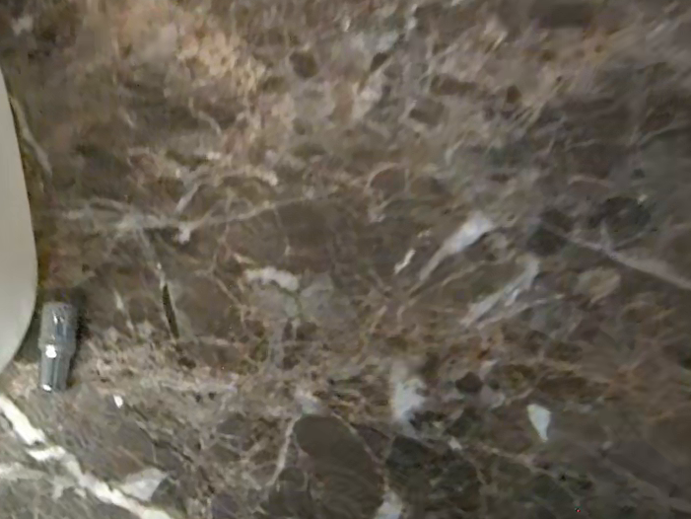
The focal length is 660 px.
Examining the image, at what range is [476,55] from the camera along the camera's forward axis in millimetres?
226

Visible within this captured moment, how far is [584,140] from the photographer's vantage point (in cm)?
21.6

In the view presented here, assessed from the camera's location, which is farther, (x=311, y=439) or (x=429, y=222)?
(x=429, y=222)

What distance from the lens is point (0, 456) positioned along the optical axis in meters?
0.185

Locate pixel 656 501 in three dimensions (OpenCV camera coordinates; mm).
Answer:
(67, 53, 185)

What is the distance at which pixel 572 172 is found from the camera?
213 mm

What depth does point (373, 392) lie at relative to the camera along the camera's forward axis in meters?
0.193

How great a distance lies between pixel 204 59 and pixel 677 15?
0.129 meters

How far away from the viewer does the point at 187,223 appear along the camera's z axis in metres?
0.210

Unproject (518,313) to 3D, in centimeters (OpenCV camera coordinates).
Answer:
(4.1, 1.4, 20.0)

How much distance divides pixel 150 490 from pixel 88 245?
0.078 meters

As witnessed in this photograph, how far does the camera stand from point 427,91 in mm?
223

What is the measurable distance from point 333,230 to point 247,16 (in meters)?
0.079

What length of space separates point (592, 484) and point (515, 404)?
0.023 metres

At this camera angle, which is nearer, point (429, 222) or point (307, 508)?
point (307, 508)

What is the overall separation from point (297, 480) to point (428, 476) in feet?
0.107

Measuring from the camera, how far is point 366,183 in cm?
21.4

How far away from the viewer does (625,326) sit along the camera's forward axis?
19.9cm

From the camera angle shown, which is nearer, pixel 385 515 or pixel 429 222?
pixel 385 515

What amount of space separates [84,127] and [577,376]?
0.162 meters

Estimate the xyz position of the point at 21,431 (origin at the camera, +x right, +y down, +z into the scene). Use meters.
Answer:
(-0.099, 0.050, 0.188)
